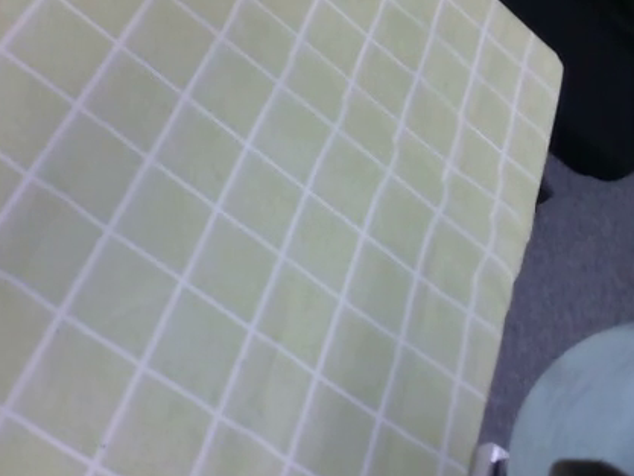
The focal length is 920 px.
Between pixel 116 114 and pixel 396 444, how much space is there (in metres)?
0.188

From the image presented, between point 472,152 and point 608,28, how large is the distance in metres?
0.969

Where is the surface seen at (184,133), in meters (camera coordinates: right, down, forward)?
(-0.058, -0.046, 0.408)

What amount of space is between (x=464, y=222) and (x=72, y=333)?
0.244 meters

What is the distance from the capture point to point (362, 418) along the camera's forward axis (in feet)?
1.319

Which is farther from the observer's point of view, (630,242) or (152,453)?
(630,242)

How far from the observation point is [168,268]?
37.1 cm

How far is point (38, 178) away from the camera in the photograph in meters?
0.353

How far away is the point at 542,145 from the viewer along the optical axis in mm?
588

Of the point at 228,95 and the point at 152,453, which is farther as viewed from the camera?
the point at 228,95

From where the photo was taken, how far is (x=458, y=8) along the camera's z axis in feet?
1.952

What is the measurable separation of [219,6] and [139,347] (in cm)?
18.9

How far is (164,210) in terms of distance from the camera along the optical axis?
1.258 feet

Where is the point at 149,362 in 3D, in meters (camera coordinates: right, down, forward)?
(-0.064, 0.048, 0.348)

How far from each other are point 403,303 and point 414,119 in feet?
0.391

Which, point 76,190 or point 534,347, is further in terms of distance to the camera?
point 534,347

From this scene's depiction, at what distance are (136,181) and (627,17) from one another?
1.221m

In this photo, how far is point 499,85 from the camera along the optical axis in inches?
23.04

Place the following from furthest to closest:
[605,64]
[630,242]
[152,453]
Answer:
[630,242]
[605,64]
[152,453]

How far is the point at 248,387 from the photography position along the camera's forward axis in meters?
0.371

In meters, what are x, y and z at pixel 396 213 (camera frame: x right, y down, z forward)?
(0.040, -0.012, 0.472)

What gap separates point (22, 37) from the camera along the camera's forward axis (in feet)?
1.238

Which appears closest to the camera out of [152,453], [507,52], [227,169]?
[152,453]
